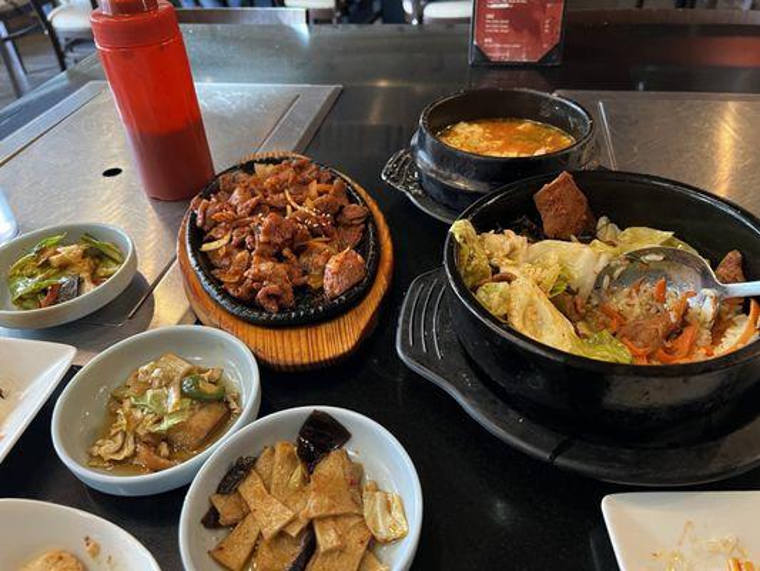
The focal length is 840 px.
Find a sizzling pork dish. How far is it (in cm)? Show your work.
Pixel: (283, 234)
Opposite edges: (197, 224), (360, 241)
Size in pixels = √((360 − 197)² + (241 − 224)²) = 164 px
Real size ≈ 11.4 cm
Depth = focal length × real size / size in pixels = 840 × 11.4 / 164 = 58.4 cm
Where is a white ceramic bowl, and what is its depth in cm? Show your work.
Pixel: (116, 371)
Opposite edges: (57, 453), (244, 346)
Size in pixels = √((244 − 57)² + (453 − 346)²) = 215 px
Real size ≈ 12.3 cm
Depth = focal length × real size / size in pixels = 840 × 12.3 / 215 = 48.1 cm
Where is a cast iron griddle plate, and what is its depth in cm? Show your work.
Pixel: (303, 296)
Opposite edges: (188, 257), (374, 277)
Size in pixels = √((374 − 188)² + (277 − 257)²) = 187 px
Real size ≈ 11.8 cm
Depth = focal length × real size / size in pixels = 840 × 11.8 / 187 = 53.0 cm
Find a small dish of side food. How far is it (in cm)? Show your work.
Pixel: (154, 408)
Opposite edges: (62, 458), (253, 356)
Size in pixels = √((253 − 62)² + (458 − 356)²) = 217 px
Real size ≈ 12.2 cm
Depth = focal length × real size / size in pixels = 840 × 12.2 / 217 = 47.2 cm
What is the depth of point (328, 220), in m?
0.59
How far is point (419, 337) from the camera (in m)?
0.48
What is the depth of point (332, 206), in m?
0.60
